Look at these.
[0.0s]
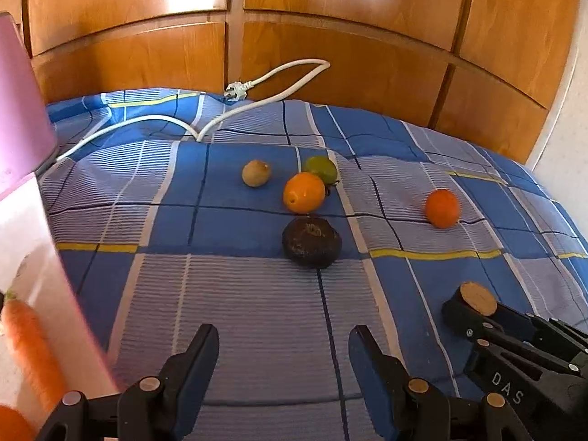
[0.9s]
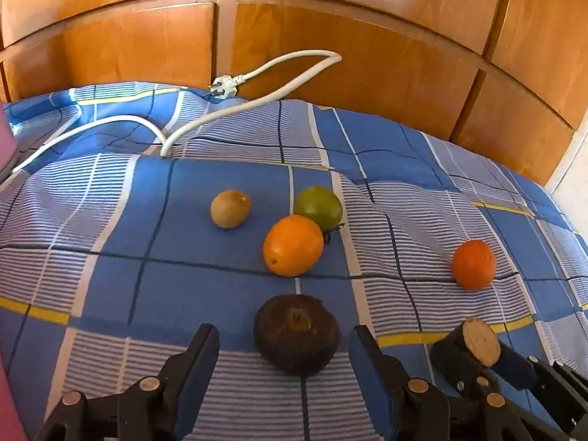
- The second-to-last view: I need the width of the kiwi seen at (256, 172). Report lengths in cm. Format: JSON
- {"result_cm": 2.8}
